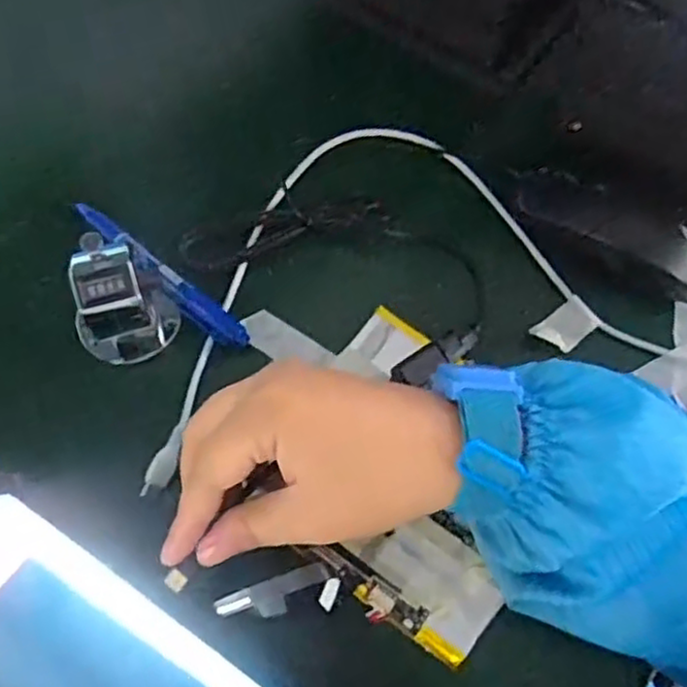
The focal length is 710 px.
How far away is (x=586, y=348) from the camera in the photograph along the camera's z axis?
37.0 cm

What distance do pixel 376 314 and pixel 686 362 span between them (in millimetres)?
162

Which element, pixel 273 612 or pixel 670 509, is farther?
pixel 273 612

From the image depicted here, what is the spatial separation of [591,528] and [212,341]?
0.206 metres

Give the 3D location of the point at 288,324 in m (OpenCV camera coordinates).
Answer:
(-0.029, -0.010, 0.377)

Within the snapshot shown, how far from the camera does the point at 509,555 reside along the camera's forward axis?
27.8 centimetres

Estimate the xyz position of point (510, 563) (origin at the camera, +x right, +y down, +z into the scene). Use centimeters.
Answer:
(6.6, 8.7, 27.9)

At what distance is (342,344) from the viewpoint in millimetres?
371

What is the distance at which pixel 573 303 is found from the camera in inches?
14.86

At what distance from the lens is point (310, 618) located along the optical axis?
0.984ft

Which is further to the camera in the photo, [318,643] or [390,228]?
[390,228]

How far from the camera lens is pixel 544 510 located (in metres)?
0.258

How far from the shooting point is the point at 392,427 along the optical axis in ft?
0.809

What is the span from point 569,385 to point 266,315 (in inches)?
6.57

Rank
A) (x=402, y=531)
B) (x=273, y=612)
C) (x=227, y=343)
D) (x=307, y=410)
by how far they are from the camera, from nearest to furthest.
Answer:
(x=307, y=410)
(x=273, y=612)
(x=402, y=531)
(x=227, y=343)

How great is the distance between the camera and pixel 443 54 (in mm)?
417

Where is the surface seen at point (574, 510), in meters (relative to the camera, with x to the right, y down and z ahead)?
(0.082, 0.059, 0.251)

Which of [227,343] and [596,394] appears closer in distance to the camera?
[596,394]

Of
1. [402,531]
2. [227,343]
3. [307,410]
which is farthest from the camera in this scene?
[227,343]

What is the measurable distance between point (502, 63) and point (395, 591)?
0.937ft

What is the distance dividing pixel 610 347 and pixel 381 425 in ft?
0.589

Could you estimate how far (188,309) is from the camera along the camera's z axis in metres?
0.370

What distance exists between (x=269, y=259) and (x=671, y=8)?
0.224m
